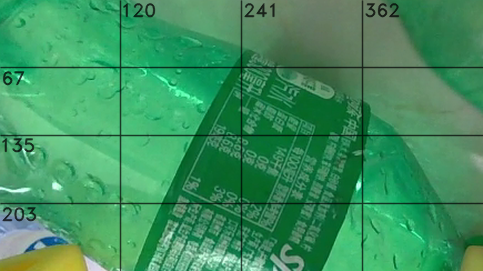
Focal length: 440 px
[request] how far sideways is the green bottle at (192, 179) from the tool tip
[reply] Left by 1.5 cm.
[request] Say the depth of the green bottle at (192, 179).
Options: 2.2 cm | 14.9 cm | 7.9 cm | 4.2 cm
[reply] 7.9 cm
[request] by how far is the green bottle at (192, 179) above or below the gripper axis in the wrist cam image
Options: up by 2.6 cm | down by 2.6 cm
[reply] up by 2.6 cm
